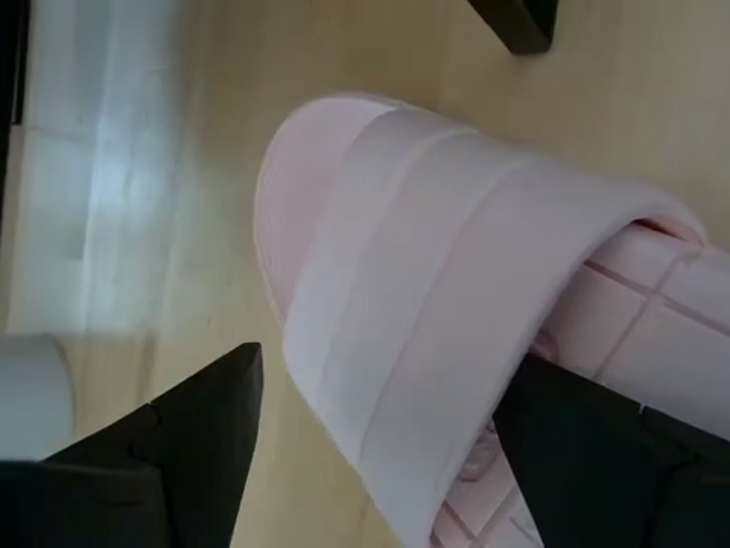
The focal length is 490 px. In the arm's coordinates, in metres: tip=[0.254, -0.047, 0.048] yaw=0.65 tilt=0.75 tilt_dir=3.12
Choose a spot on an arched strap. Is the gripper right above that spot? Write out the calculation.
Arched strap: pixel (435, 289)
Going straight down, the gripper lands at: (473, 349)
Error right in the picture ≈ 0.017 m, ignoring height (the point only appears left of the landing spot because of the viewpoint)
Error up in the picture ≈ 0.016 m
Picture right, in the arm's axes = (cos(yaw), sin(yaw)) = (cos(0.65), sin(0.65)) = (0.796, 0.605)
Picture up, in the arm's axes = (-sin(yaw), cos(yaw)) = (-0.605, 0.796)
Move = error right · picture right + error up · picture up = 0.017 · (0.796, 0.605) + 0.016 · (-0.605, 0.796) = (0.004, 0.023) m
New position = tip + move = (0.254, -0.047) + (0.004, 0.023) = (0.258, -0.024) m
Length of the move = √(0.004² + 0.023²) = 0.023 m
Lined up (within 0.02 m)? 0.023 ≥ 0.02, so no
